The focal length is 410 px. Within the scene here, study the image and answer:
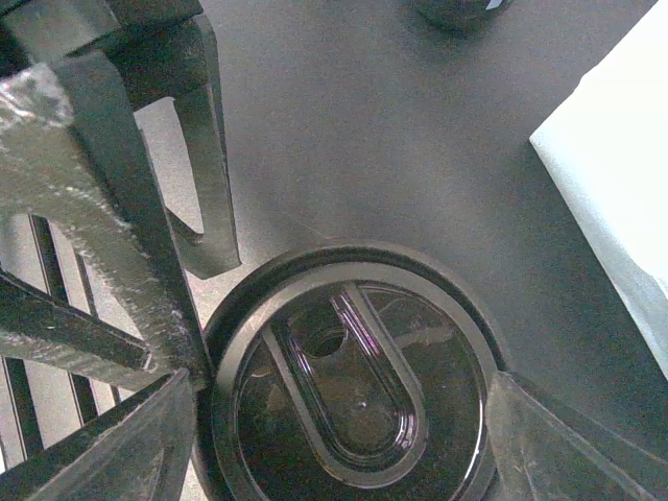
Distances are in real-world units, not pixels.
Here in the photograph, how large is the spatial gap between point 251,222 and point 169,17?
13.1 centimetres

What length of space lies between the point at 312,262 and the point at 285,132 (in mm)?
130

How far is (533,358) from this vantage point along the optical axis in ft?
0.67

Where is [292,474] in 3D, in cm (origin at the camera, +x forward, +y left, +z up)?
(9.8, 0.9, -5.4)

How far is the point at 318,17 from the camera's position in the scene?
9.57 inches

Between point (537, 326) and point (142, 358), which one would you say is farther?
point (537, 326)

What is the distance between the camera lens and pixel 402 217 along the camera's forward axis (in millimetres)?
218

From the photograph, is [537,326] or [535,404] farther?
[537,326]

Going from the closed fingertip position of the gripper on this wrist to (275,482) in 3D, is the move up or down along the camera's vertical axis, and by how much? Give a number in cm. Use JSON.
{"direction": "down", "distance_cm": 2.2}

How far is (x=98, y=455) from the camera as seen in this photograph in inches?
2.34

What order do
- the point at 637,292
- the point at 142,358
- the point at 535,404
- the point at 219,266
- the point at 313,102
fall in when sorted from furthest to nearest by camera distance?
the point at 313,102, the point at 637,292, the point at 219,266, the point at 142,358, the point at 535,404

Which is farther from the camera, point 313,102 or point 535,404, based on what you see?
point 313,102

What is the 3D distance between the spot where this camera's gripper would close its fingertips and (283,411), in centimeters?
1.7

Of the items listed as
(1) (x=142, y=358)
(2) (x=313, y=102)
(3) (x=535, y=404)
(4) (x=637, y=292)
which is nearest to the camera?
(3) (x=535, y=404)

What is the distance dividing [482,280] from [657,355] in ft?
0.30

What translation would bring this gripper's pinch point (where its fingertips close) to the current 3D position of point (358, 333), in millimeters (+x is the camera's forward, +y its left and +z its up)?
(9, -5, 12)

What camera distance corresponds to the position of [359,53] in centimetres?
23.8

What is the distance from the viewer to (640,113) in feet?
0.49

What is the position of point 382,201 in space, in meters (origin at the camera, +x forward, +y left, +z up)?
(0.220, -0.028, 0.027)

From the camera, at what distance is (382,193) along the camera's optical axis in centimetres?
22.1

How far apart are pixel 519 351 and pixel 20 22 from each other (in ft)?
0.72

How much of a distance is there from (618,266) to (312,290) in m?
0.17

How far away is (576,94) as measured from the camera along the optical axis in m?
0.18

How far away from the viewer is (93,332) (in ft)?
0.29

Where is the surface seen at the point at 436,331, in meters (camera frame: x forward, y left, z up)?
(0.115, -0.030, -0.022)

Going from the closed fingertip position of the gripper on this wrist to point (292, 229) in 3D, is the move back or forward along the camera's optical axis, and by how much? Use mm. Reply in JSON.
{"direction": "forward", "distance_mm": 122}

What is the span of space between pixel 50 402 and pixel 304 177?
0.558 feet
